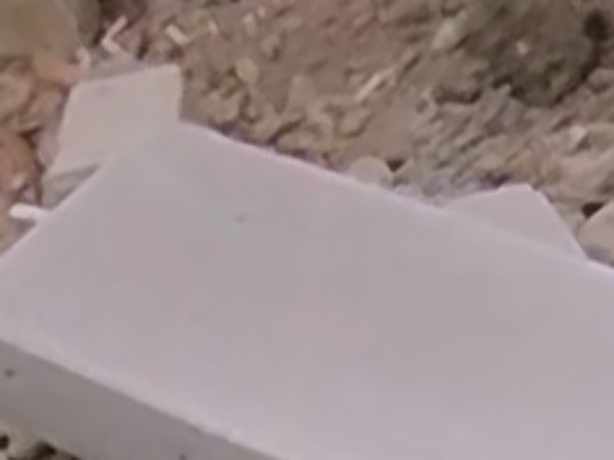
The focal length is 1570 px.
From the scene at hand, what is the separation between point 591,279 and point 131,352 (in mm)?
243

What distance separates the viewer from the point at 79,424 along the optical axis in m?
0.816

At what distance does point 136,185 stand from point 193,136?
0.075m

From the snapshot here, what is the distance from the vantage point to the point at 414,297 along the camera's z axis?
81.1 centimetres

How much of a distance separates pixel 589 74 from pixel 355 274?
0.372 metres

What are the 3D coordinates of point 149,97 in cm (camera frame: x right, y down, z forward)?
(-9.8, -8.3, 98.4)

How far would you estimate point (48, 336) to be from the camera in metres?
0.780

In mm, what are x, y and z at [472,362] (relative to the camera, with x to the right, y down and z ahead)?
(81, 65, 775)

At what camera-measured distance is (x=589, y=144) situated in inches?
42.55

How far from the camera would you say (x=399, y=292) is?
0.814 metres

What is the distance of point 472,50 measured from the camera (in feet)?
3.698

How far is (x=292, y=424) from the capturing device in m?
0.745

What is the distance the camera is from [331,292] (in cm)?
81.4

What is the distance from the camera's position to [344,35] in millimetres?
1201

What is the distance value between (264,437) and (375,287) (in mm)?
118

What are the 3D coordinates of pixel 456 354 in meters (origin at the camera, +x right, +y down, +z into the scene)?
(0.074, 0.062, 0.780)
